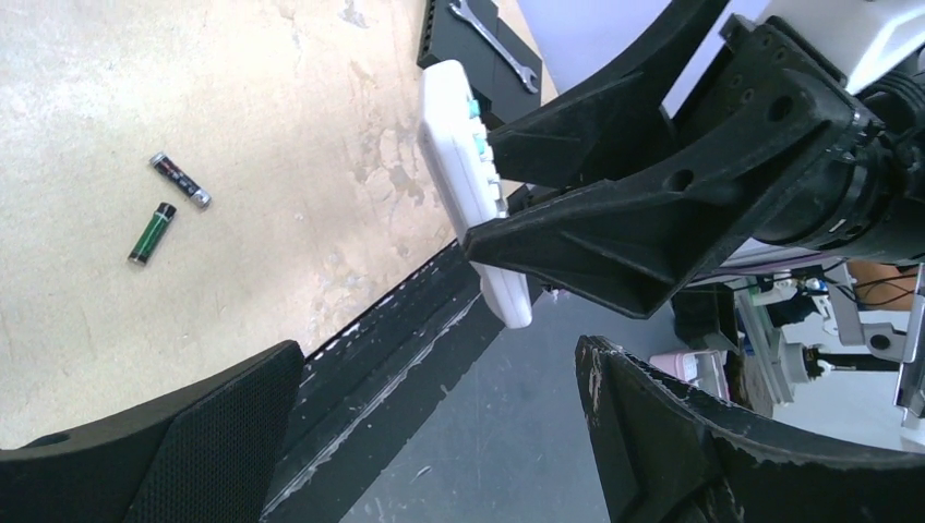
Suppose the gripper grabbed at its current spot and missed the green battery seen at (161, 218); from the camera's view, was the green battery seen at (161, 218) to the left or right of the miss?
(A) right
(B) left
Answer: (B)
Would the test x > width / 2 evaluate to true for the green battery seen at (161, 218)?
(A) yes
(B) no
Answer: (B)
